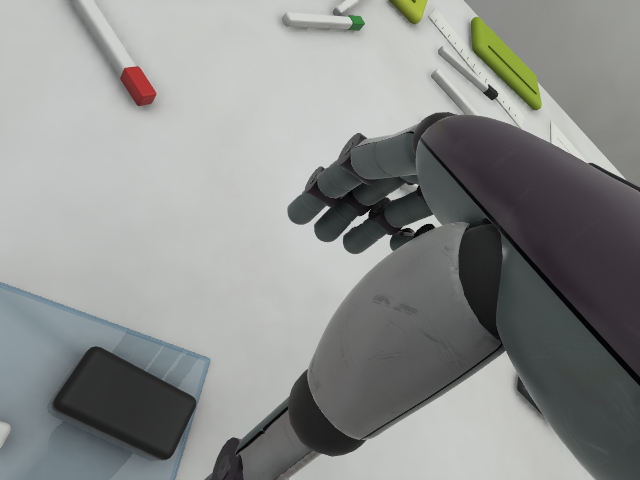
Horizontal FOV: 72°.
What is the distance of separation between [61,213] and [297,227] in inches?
6.99

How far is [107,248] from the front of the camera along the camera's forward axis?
0.910 feet

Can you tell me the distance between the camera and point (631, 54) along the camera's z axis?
136.7 centimetres

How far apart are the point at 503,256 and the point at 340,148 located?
0.40 m

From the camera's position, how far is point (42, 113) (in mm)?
286

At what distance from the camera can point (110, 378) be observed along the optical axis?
0.764 feet

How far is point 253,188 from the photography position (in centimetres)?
36.9

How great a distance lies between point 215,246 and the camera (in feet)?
1.07

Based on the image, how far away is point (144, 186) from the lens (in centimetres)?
31.0

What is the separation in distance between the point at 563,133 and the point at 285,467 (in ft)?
3.38

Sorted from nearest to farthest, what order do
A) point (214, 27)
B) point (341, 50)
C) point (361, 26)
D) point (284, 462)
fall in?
1. point (284, 462)
2. point (214, 27)
3. point (341, 50)
4. point (361, 26)

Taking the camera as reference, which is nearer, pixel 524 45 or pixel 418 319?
pixel 418 319

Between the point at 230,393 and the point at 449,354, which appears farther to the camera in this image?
the point at 230,393

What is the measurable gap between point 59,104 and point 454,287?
309mm

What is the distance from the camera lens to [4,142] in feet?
0.87

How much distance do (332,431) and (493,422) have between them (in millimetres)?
396

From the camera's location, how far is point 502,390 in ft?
1.52

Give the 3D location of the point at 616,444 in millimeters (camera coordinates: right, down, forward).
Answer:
(38, 26, 57)

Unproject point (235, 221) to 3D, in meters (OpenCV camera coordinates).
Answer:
(-0.066, -0.014, 0.344)

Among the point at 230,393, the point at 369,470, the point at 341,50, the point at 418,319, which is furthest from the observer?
the point at 341,50

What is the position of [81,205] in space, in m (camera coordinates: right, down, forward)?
(-0.150, -0.022, 0.278)

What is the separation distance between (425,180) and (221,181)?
0.27 metres

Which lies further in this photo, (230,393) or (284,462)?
(230,393)
